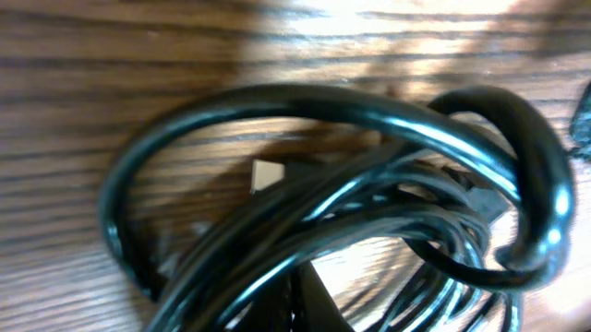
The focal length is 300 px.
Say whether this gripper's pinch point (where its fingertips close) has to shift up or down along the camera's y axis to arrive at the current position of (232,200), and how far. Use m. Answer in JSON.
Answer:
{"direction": "up", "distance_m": 0.025}

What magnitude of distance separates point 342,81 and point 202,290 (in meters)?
0.055

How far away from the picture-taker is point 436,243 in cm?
8.5

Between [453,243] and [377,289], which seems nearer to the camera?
[453,243]

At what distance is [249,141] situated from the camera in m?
0.066

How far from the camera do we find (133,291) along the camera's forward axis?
0.081 metres

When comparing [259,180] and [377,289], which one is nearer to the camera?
[259,180]

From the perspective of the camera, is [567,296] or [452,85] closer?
[452,85]

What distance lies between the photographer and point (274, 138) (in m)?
0.067

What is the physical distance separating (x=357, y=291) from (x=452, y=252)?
48mm

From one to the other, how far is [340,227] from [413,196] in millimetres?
22

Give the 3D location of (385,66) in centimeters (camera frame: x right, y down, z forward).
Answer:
(2.0, -2.2, 6.6)

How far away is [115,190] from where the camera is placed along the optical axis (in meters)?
0.061

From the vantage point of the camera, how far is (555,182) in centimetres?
4.4

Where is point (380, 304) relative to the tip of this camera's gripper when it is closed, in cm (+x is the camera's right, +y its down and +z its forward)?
(3.9, 2.8, 3.8)

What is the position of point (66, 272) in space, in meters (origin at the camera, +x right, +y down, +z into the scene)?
(-0.054, 0.025, 0.070)

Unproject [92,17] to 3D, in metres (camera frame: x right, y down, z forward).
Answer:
(-0.031, -0.023, 0.045)

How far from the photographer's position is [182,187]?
0.067 metres

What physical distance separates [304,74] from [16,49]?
0.047 m

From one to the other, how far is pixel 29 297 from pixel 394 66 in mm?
101

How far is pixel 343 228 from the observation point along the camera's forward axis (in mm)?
66

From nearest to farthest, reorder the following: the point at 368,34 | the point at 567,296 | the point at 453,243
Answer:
the point at 368,34, the point at 453,243, the point at 567,296

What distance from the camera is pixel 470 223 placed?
0.084 meters

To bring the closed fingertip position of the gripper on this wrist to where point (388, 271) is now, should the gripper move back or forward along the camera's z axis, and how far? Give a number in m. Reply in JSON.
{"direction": "forward", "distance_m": 0.023}

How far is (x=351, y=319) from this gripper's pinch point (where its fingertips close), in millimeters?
56

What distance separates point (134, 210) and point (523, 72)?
0.105 meters

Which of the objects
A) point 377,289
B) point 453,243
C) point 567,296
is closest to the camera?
point 453,243
